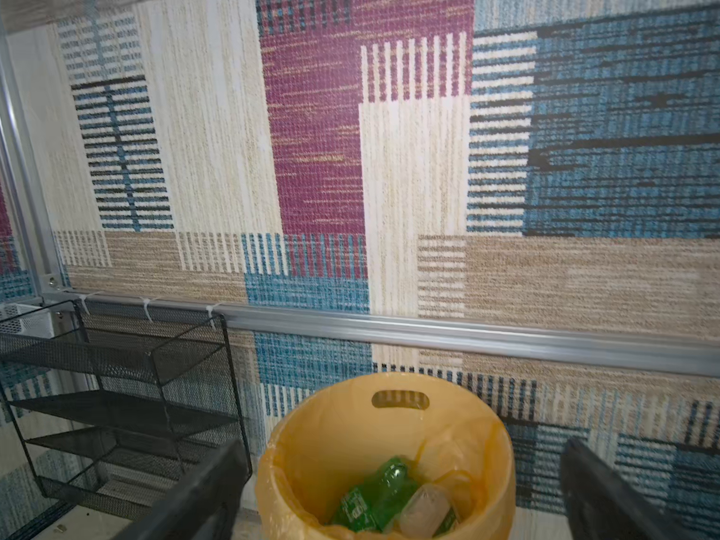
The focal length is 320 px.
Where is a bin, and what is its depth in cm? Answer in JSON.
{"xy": [379, 417], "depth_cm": 49.4}
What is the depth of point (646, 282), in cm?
38.5
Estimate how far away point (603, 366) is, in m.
0.426
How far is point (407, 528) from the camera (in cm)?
37.1
